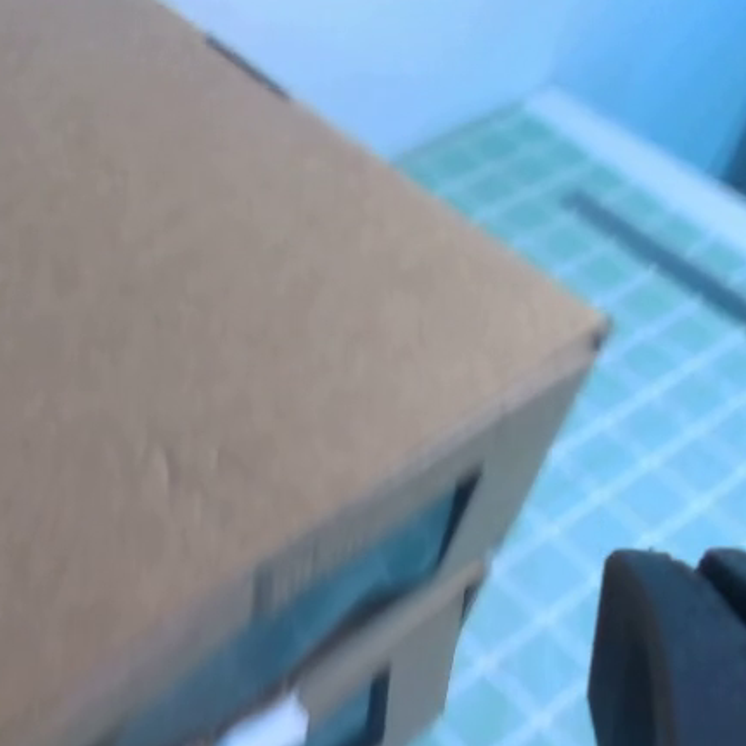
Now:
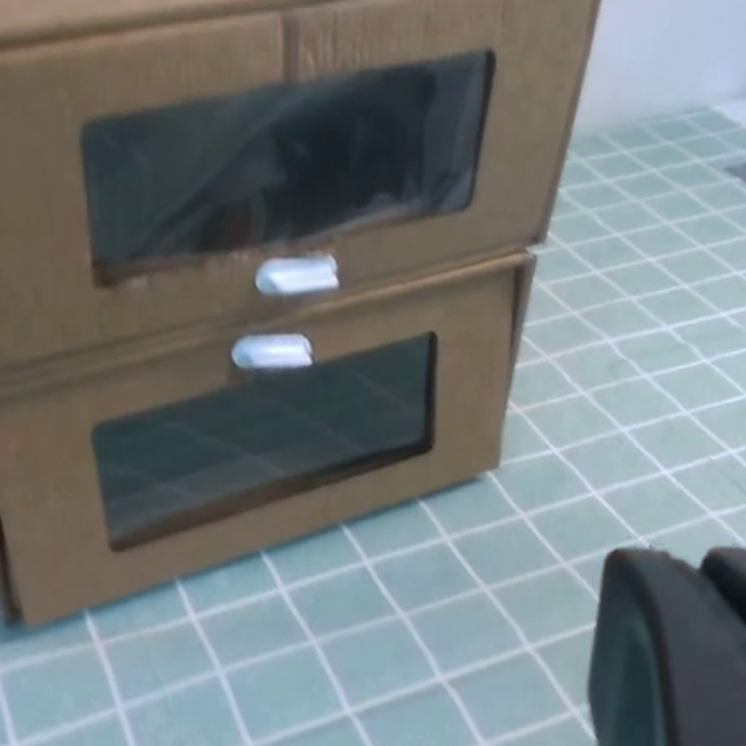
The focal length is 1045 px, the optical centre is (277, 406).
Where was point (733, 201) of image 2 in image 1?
[576, 249]
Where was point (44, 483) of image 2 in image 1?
out of view
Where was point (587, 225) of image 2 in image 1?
hidden
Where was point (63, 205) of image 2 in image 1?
out of view
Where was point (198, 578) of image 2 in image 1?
out of view
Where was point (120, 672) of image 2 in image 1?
out of view
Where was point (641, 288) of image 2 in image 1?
hidden
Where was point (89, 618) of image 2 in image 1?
out of view
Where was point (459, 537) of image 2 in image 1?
out of view
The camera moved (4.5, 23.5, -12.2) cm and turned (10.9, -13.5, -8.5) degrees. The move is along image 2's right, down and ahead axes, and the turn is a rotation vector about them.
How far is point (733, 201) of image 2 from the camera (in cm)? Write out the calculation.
Same point in image 1: (576, 249)
Lens distortion: small
Corrected for the turn = (576, 249) rotated by (-10.9, 13.5, 8.5) degrees = (871, 513)
Parallax in y = 513 - 201 = 312 px
Pixels from centre = 513 - 406 = 107 px
Depth = (focal length × move down - pixels from centre × move ahead) / parallax = (1045 × 23.5 - 107 × (-12.2)) / 312 = (24557.5 - (-1305.4)) / 312 = 25862.9 / 312 = 82.9 cm
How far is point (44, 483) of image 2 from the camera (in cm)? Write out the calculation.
Same point in image 1: out of view, so can't triangulate
Depth by eye ≈ 45.4 cm
